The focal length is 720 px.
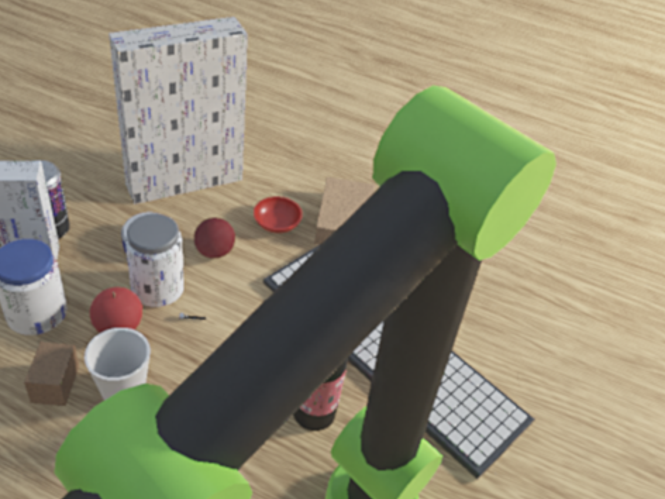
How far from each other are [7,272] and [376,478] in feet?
1.801

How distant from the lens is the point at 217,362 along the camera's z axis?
46.0 centimetres

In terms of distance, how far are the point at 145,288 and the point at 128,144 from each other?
24.7 centimetres

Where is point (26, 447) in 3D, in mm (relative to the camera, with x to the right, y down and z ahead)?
(-386, 249, 922)

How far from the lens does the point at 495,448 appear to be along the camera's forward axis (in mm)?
980

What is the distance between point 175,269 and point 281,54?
75.3 cm

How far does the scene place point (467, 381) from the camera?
1047 mm

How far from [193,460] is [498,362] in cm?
73.7

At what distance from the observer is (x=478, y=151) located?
18.10 inches

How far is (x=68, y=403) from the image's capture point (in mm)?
970

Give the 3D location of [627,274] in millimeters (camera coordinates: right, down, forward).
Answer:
(512, 42, 1262)

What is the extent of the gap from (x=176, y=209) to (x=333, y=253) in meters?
0.827

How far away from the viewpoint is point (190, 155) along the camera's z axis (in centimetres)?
122.4

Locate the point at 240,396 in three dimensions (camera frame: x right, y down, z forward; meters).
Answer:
(-0.057, 0.090, 0.447)

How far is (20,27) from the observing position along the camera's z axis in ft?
5.212

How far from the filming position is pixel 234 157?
127.0 cm

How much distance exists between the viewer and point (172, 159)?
47.73 inches
